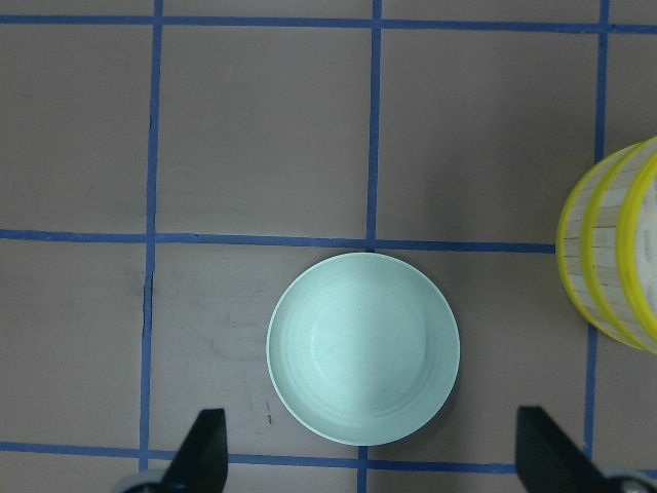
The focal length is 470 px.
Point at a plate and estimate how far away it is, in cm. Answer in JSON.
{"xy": [363, 349], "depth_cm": 51.6}
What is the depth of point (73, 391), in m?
0.529
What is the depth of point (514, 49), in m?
0.515
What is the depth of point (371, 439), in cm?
49.6
